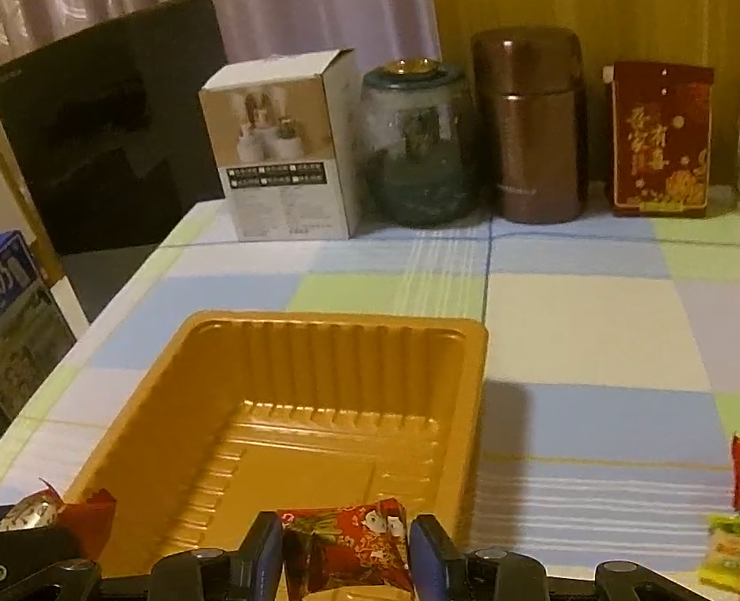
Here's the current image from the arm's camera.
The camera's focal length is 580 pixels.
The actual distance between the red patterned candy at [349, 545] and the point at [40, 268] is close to 102.0 centimeters.
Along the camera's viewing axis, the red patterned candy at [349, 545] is 12.9 centimeters out.
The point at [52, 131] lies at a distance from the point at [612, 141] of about 80.2 centimeters.
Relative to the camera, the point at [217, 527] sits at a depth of 33.4 centimeters.
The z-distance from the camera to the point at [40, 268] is 95.4 centimeters.
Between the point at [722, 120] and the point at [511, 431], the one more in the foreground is the point at [511, 431].
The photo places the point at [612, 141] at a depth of 54.1 centimeters.
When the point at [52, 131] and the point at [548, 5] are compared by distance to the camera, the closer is the point at [548, 5].
